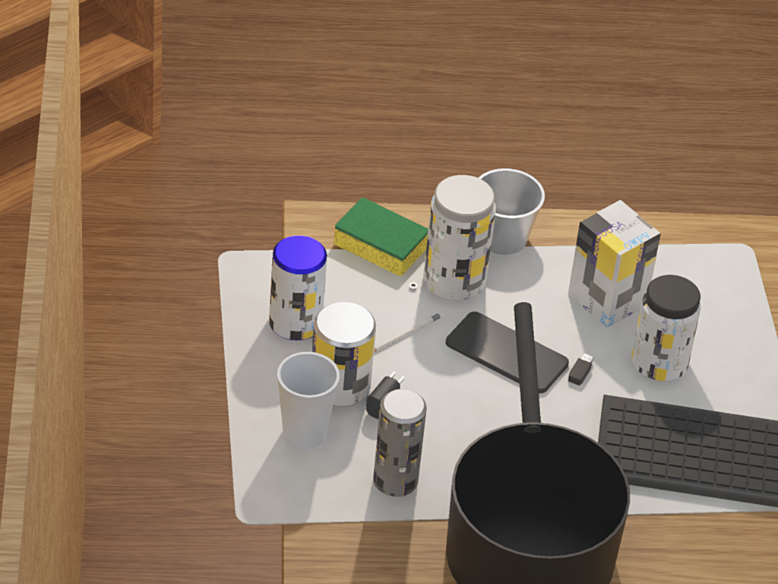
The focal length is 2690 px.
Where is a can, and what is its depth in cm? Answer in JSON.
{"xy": [400, 442], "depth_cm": 306.0}
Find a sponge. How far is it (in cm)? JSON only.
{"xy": [381, 236], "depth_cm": 339.0}
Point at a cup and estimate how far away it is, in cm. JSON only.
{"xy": [306, 398], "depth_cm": 309.4}
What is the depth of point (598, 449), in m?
3.059
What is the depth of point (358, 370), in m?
3.184
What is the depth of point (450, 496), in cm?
301.3
